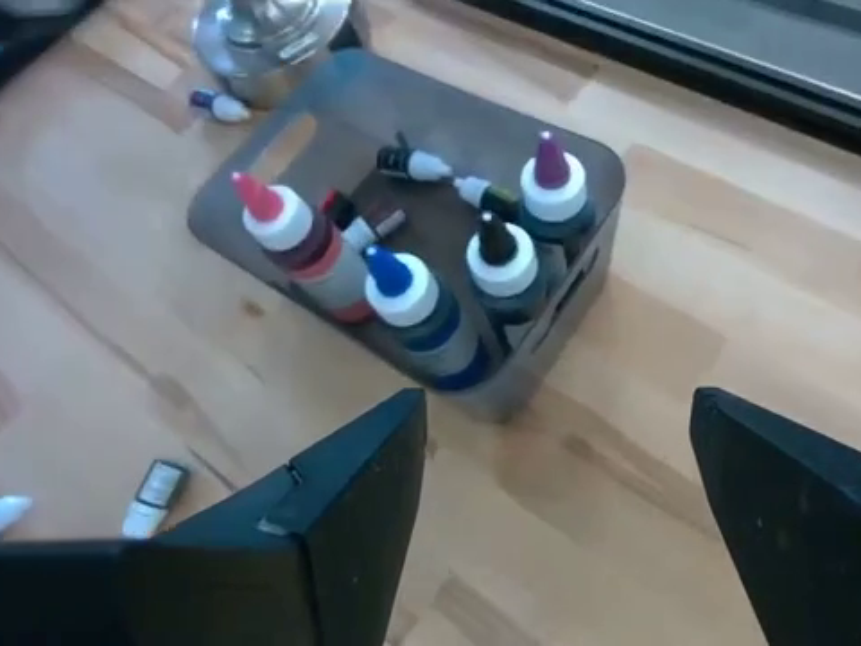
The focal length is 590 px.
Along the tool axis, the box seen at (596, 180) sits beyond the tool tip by 0.17m.
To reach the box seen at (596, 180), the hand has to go right.
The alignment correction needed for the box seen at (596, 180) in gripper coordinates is 0.02m to the right and 0.02m up.
